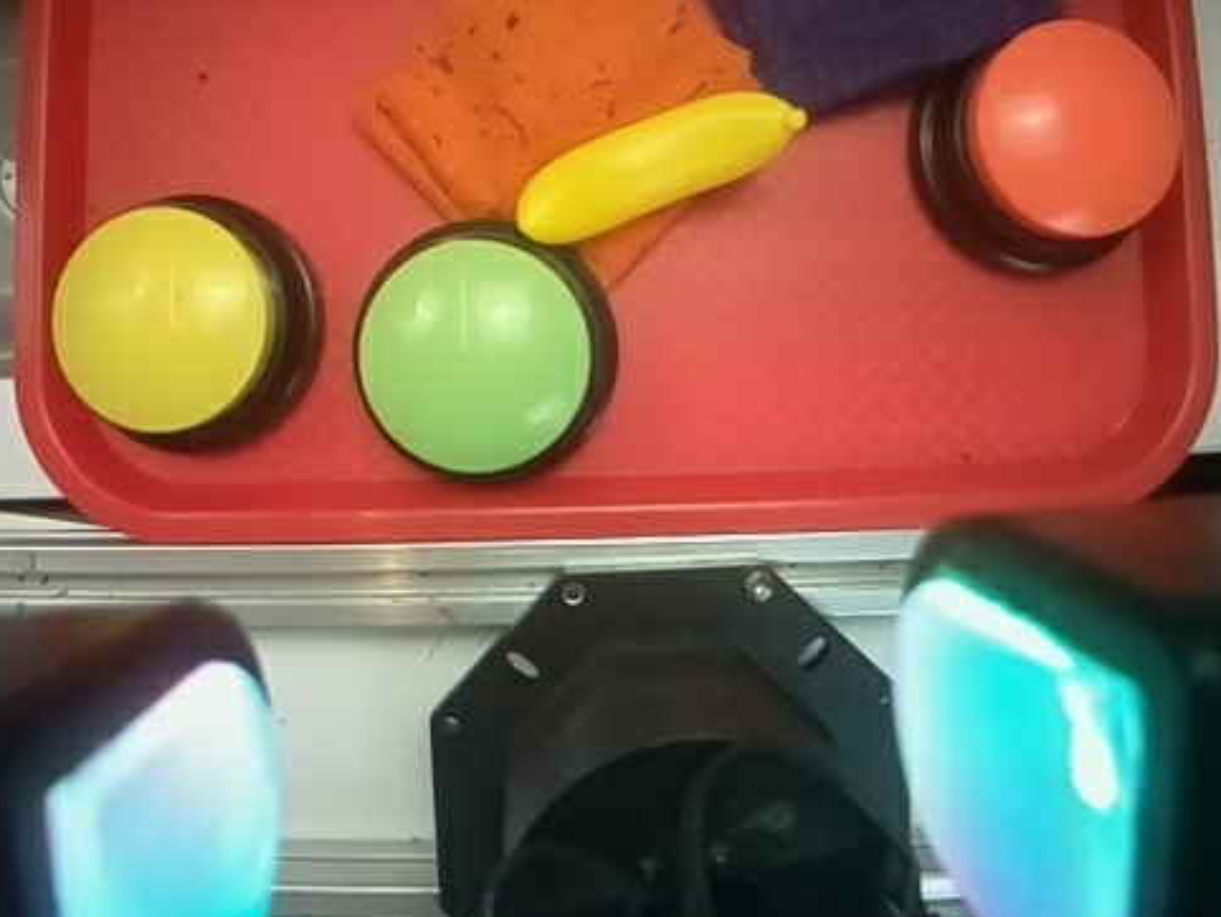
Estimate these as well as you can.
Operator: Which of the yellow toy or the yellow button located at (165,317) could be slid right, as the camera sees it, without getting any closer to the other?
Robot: The yellow toy.
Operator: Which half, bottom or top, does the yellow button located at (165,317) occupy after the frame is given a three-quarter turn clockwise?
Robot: Bottom.
